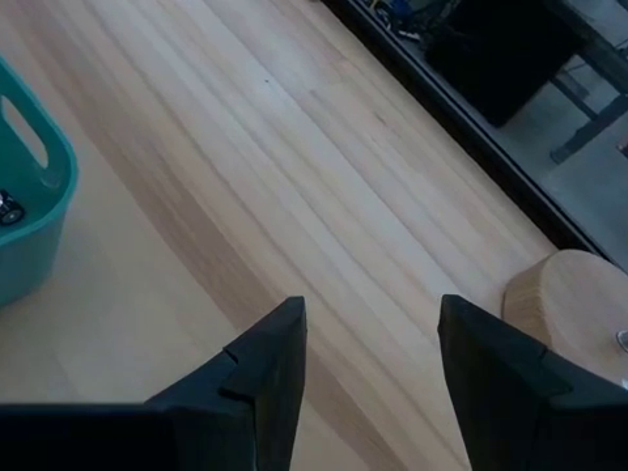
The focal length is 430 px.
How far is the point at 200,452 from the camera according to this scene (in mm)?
45

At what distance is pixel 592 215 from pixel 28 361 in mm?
2529

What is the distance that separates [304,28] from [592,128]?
262.7 centimetres

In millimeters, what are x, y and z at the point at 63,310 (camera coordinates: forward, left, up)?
(180, 104, -31)

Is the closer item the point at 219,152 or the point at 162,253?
the point at 162,253

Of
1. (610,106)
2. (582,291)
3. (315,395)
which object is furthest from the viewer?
(610,106)

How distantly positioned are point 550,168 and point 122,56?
242.1 centimetres

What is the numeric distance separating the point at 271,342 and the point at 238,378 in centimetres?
1.4

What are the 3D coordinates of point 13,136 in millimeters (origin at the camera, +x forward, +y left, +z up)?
(173, 119, 39)

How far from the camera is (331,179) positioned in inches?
11.45

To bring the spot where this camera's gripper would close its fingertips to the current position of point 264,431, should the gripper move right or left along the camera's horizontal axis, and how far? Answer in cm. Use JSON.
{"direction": "left", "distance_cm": 2.1}

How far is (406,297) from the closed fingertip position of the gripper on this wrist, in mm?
159

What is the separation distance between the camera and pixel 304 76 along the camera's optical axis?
342mm

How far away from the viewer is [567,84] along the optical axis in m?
2.55

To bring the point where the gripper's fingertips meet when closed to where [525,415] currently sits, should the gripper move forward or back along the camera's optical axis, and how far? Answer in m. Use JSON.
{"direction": "back", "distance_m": 0.045}

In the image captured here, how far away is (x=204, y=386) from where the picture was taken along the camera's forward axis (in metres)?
0.06

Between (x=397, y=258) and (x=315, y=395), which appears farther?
(x=397, y=258)

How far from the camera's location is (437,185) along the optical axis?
1.108ft

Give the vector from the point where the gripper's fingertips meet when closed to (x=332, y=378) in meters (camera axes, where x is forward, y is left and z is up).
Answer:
(0.104, 0.004, -0.052)

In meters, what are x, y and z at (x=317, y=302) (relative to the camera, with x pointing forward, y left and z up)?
(0.232, -0.002, -0.036)

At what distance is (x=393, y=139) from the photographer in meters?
0.35

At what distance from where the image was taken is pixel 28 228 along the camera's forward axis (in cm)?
13.2

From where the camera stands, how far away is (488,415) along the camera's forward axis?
76 millimetres

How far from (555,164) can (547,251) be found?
226.7 centimetres

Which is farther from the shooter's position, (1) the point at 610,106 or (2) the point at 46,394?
(1) the point at 610,106

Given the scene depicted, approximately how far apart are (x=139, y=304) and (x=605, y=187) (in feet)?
9.24

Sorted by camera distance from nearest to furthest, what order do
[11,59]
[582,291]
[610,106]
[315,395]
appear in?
[315,395]
[11,59]
[582,291]
[610,106]
